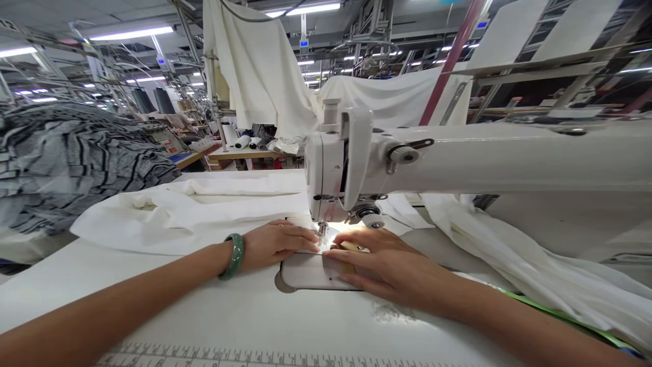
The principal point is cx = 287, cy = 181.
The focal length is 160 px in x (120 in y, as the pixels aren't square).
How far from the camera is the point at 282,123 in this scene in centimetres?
84.3

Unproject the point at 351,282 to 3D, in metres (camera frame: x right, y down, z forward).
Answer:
(0.076, 0.159, 0.189)

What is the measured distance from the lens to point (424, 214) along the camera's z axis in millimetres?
296

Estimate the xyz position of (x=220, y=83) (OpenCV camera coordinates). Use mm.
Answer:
(-319, -622, 759)

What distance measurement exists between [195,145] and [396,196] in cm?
103.1

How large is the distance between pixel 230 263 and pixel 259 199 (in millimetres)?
180

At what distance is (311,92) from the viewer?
0.745 meters

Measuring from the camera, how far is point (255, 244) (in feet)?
0.672

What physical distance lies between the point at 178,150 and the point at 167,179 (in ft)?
1.538

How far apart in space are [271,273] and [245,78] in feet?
2.841

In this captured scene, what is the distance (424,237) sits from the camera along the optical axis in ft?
0.825

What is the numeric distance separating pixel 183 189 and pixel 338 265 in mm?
414

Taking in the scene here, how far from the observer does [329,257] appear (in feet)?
0.736

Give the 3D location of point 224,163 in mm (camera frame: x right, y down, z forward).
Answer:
(-1049, -393, 2652)

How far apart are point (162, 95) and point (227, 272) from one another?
130.6cm

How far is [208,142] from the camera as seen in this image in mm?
1034

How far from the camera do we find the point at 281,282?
204 millimetres

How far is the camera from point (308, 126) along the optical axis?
833mm
